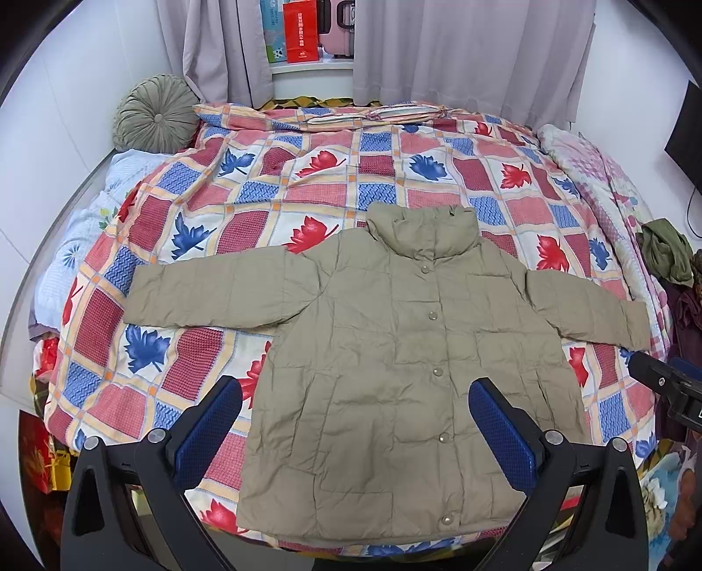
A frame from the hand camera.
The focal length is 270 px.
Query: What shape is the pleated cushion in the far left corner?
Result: The cushion is round.
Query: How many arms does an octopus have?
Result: An octopus has eight arms.
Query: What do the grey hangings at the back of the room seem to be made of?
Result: They seem to be made of fabric.
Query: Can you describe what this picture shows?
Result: A khaki quilted jacket with snap buttons is spread out on a bed with a colourful leaf-patterned cover, with two dark gripper arms with blue pads in the foreground.
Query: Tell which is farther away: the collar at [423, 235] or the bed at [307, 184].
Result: bed
